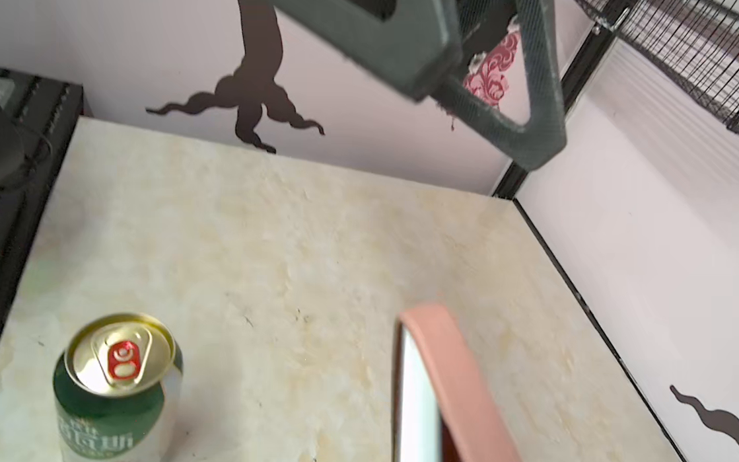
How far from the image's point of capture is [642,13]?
66.6 cm

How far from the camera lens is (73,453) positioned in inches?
11.16

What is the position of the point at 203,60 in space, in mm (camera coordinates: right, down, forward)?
(-229, -222, 673)

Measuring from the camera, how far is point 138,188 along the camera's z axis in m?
0.55

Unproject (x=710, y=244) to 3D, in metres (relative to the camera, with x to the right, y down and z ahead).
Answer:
(0.469, 0.017, 0.558)

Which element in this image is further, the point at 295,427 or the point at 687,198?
the point at 687,198

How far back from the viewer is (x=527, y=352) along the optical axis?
0.57 m

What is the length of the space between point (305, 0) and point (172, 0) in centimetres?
60.1

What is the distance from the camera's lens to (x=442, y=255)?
65.7cm

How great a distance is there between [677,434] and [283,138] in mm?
730

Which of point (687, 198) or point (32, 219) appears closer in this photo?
point (32, 219)

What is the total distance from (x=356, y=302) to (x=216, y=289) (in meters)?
0.15

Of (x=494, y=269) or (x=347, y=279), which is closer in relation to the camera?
(x=347, y=279)

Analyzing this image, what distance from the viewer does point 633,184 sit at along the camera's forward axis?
67.7cm

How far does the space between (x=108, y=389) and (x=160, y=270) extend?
0.23m

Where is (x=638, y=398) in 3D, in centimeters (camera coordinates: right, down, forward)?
(38.1, 22.1, 57.6)

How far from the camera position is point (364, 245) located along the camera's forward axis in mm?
612

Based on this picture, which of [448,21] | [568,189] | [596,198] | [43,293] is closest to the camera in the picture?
[448,21]

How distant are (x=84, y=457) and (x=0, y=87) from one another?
491mm

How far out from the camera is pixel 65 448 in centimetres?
28.8

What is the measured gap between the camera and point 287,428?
0.39 meters

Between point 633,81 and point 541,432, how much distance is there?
555 mm

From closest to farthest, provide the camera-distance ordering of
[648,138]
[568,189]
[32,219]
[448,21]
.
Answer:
1. [448,21]
2. [32,219]
3. [648,138]
4. [568,189]
